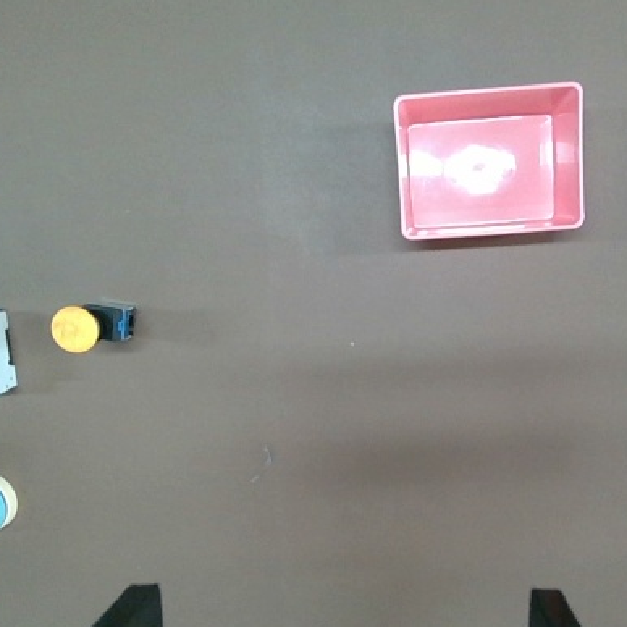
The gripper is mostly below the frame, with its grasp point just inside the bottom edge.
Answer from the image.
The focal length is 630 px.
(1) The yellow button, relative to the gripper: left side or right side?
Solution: left
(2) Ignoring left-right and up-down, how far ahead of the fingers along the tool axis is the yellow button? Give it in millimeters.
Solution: 362
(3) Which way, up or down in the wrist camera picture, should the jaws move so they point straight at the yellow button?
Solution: up
